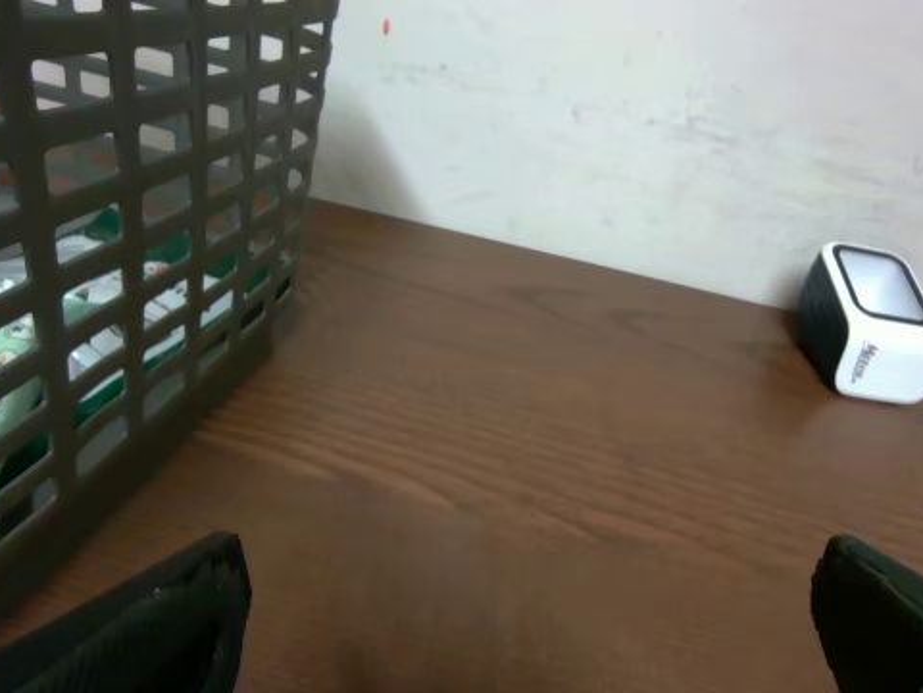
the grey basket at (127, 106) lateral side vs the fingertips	left
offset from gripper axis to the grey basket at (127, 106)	0.129 meters left; 0.055 meters up
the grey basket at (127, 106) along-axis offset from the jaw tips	0.139 meters
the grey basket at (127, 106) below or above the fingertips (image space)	above
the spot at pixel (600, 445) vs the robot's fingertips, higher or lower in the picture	higher
